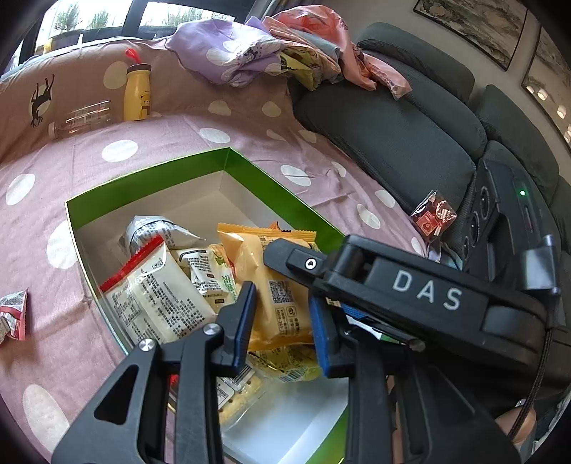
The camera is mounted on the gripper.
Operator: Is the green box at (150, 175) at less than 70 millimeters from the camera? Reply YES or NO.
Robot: NO
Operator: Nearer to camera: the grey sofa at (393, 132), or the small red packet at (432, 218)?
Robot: small red packet
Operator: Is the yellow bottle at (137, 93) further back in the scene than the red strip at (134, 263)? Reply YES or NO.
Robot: YES
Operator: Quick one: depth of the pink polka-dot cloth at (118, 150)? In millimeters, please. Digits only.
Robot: 262
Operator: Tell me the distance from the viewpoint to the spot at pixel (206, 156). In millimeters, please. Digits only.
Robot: 228
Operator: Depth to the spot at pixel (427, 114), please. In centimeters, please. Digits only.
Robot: 58.1
